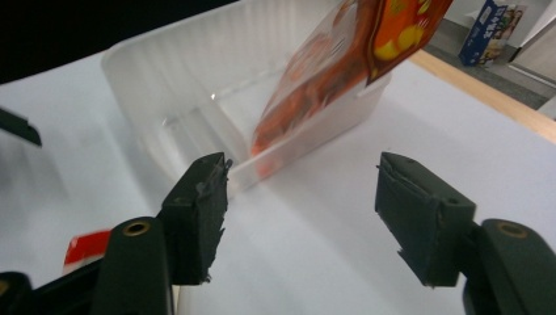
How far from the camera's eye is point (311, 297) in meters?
0.206

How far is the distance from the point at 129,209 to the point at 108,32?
0.984 meters

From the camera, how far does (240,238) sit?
23.4cm

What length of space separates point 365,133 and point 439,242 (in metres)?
0.234

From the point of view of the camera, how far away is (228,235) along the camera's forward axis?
0.772 ft

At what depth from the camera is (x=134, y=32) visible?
3.437 ft

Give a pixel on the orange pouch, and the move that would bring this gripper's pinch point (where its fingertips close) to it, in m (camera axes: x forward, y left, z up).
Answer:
(328, 79), offset (0.075, -0.025, 0.057)

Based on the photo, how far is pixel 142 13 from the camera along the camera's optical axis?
40.89 inches

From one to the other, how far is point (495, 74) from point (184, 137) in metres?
1.537

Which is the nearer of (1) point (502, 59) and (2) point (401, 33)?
(2) point (401, 33)

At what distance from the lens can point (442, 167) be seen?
26.7 cm

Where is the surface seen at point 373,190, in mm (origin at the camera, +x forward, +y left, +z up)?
(255, -86, -30)

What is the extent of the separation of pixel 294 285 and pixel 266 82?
0.231 m

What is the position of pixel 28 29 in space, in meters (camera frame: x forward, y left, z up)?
(0.827, 0.727, 0.372)

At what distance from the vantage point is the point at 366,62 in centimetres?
15.4

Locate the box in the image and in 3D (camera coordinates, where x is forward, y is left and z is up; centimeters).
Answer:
[197,84], at (30.6, 8.6, 7.8)

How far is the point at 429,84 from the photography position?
33.4 cm

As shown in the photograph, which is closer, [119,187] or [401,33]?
[401,33]

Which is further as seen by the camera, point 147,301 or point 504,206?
point 504,206
